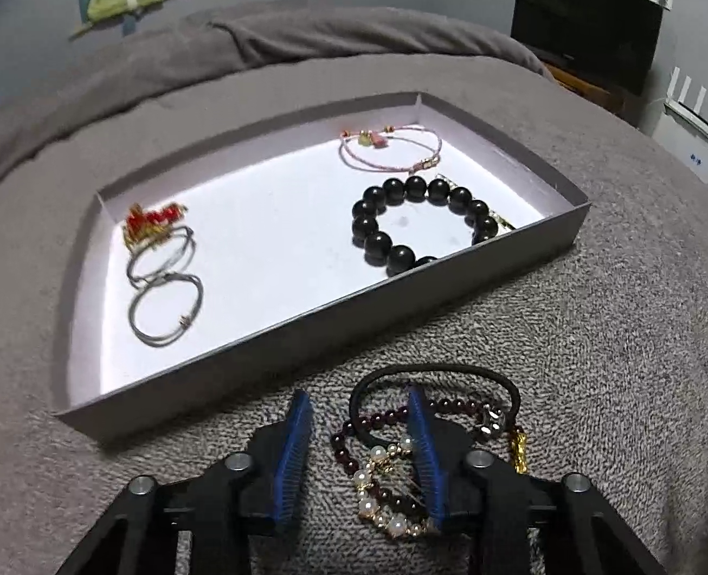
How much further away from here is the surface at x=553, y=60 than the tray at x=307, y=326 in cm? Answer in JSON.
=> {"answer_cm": 90.7}
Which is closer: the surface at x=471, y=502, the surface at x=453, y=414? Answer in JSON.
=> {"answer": "surface at x=471, y=502"}
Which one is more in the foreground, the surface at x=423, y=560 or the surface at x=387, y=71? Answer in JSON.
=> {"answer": "surface at x=423, y=560"}
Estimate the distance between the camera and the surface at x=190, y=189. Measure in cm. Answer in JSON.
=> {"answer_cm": 23.3}
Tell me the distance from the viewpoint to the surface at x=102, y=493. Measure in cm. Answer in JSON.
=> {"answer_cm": 9.4}
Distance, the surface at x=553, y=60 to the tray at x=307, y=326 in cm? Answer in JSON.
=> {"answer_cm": 163.4}
